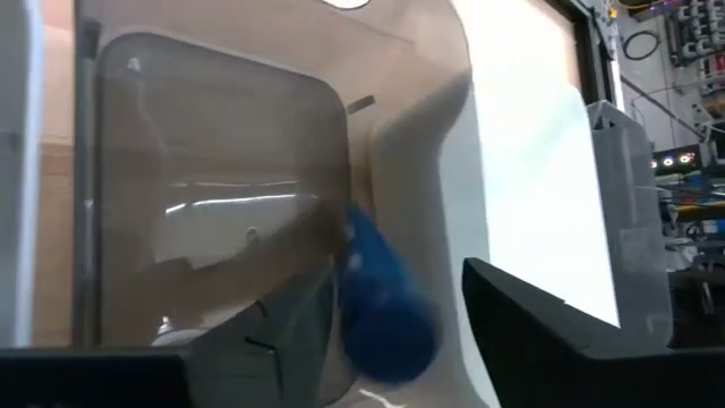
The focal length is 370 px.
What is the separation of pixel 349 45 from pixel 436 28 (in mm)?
101

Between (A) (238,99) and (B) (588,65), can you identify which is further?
(B) (588,65)

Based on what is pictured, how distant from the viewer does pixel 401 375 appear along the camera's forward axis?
4.53 inches

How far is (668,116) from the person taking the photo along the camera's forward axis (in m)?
3.58

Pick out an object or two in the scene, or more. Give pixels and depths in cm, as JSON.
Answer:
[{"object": "brown tray", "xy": [216, 215], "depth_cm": 16.4}, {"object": "blue razor", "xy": [380, 306], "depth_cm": 11.4}]

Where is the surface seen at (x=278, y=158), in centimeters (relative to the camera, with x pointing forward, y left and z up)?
(18.7, 4.4, 2.5)

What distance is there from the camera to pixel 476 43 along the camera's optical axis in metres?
0.33

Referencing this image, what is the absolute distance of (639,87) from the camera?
10.498 ft

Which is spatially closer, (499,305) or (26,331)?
(499,305)

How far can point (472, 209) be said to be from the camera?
16.3 centimetres

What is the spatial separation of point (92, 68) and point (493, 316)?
163 millimetres

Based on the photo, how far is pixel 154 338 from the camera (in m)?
0.14

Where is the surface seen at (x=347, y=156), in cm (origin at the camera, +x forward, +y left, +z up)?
(21.4, 1.1, 3.0)

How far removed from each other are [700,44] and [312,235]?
4767mm

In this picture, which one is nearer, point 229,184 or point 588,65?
point 229,184

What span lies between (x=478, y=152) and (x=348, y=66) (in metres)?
0.11

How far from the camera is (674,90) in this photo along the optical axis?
360.3cm

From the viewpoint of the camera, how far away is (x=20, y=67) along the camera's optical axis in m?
0.12
